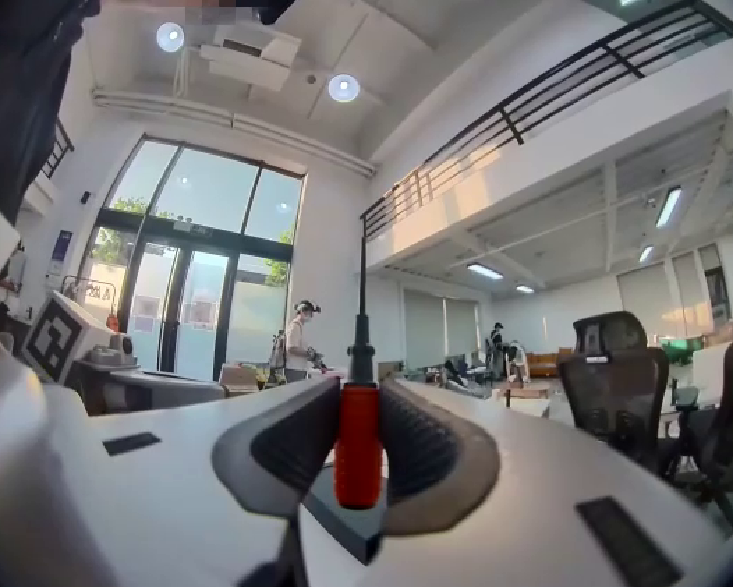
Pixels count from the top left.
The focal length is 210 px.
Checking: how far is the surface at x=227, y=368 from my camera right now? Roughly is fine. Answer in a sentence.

The distance between the camera and the surface at x=227, y=368 comes out to 2.5 m.

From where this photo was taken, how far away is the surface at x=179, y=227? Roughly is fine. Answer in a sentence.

In this image, the depth of the surface at x=179, y=227 is roughly 2.6 m.

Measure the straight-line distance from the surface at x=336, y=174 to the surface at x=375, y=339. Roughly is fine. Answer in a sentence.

The segment joining the surface at x=336, y=174 and the surface at x=375, y=339 has a length of 3.7 m.

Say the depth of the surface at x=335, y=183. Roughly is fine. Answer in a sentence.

The surface at x=335, y=183 has a depth from the camera of 4.2 m.

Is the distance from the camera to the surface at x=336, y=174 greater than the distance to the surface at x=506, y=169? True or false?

true

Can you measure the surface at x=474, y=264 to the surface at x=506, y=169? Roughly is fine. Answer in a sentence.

Between the surface at x=474, y=264 and the surface at x=506, y=169, the distance is 1.9 m.

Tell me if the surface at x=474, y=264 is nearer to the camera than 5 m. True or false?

true

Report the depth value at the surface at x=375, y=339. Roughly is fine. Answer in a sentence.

The z-distance from the camera to the surface at x=375, y=339 is 4.2 m.

